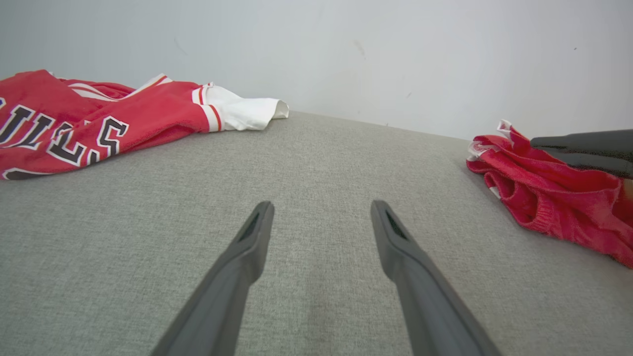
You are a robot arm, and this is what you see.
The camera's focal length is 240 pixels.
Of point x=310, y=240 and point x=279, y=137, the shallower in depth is point x=310, y=240.
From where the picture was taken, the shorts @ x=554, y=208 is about 21.4 cm away.
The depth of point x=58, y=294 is 12.9 cm.
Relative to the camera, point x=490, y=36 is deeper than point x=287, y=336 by 42.0 cm.
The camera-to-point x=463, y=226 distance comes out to 22.0 cm.
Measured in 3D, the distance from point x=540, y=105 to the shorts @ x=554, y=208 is 63.4 cm.
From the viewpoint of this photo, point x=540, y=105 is 65.2 cm away.
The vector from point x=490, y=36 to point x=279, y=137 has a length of 58.6 cm.
